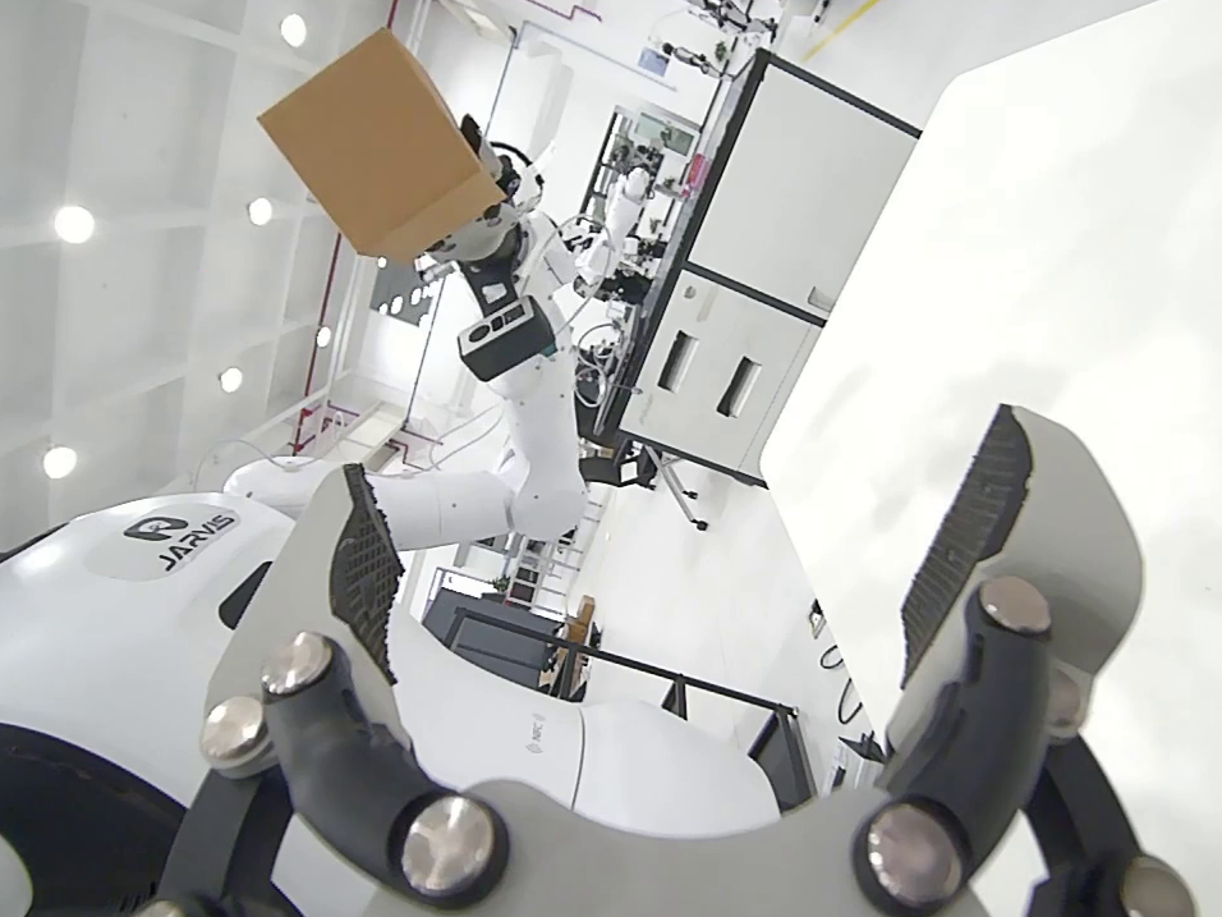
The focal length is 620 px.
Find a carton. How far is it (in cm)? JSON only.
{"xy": [380, 145], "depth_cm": 30.2}
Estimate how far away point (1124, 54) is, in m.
0.467
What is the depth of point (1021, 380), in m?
0.463
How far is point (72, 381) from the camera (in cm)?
373.7
